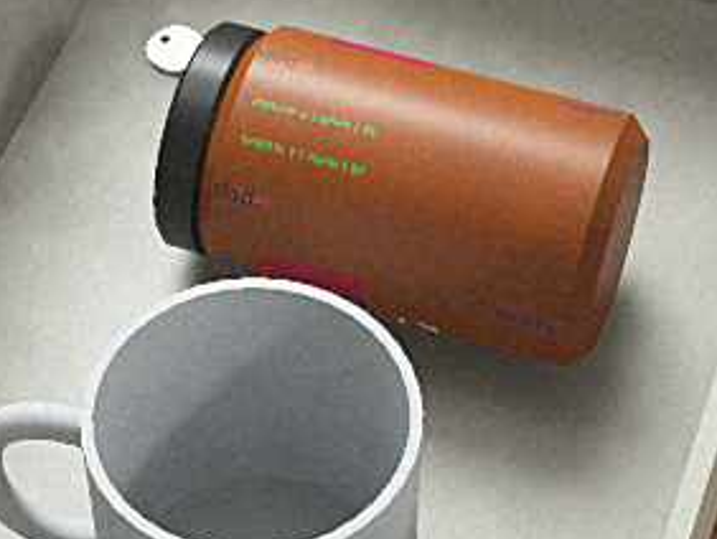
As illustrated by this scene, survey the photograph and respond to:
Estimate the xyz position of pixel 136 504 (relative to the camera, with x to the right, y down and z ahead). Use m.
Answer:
(-0.063, 0.067, 0.696)

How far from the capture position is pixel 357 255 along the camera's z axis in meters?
0.715

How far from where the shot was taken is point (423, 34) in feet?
2.747

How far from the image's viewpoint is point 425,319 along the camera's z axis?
2.383 feet

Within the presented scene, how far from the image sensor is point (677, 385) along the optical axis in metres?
0.749

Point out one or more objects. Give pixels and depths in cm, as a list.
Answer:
- mug (240,469): 71.8 cm
- jar (402,186): 70.5 cm

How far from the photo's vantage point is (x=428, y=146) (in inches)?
27.81

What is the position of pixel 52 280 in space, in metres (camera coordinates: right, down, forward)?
(-0.097, 0.004, 0.772)

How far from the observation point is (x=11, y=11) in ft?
2.546

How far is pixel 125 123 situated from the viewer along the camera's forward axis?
0.812m

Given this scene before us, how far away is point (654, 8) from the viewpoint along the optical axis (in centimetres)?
84.5
